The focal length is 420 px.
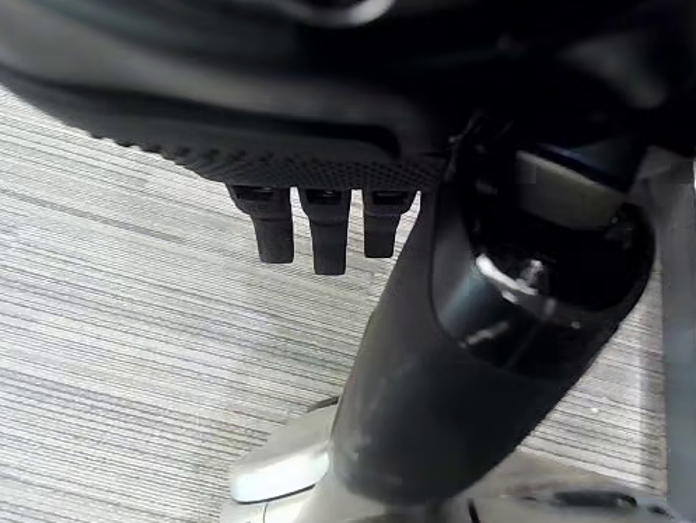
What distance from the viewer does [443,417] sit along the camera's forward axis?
0.259 ft

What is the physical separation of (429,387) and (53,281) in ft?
2.073

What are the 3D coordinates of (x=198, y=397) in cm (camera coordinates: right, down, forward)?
(-18.6, 17.0, 54.6)

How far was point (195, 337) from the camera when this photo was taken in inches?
22.47

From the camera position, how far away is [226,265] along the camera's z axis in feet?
2.007

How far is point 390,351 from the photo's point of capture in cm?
8.2

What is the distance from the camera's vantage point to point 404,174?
0.072 m

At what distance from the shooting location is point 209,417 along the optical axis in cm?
53.8

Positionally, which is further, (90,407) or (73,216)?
(73,216)

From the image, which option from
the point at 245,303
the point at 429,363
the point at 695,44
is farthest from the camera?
the point at 245,303

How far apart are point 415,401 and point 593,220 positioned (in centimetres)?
4.5

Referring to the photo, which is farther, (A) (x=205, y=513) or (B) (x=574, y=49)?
(A) (x=205, y=513)

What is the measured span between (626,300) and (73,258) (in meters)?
0.660

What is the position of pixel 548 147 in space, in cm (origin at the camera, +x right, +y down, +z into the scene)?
(2.8, -1.6, 5.9)

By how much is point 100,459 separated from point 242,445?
0.517ft

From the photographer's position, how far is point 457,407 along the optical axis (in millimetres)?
75

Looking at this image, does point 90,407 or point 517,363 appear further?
point 90,407

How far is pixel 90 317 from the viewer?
0.564 meters

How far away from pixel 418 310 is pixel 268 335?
534 mm

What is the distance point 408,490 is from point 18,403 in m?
0.586

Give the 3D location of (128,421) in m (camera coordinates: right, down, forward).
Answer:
(-0.261, 0.191, 0.527)

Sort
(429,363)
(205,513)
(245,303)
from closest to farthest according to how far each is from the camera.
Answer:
(429,363) → (205,513) → (245,303)

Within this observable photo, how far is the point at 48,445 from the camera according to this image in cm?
50.9
